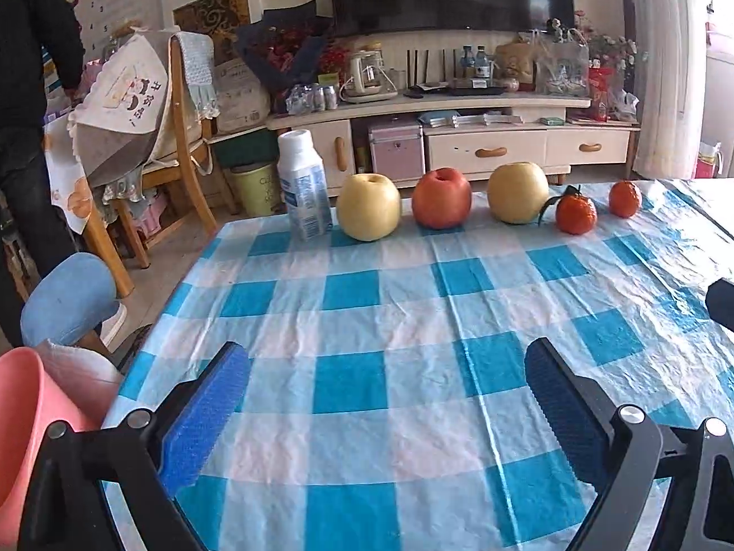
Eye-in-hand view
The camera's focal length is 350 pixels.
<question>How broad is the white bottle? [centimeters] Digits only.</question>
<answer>5.5</answer>
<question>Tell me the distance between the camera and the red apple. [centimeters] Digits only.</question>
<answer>39.4</answer>
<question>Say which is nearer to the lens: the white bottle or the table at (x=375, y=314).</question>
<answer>table</answer>
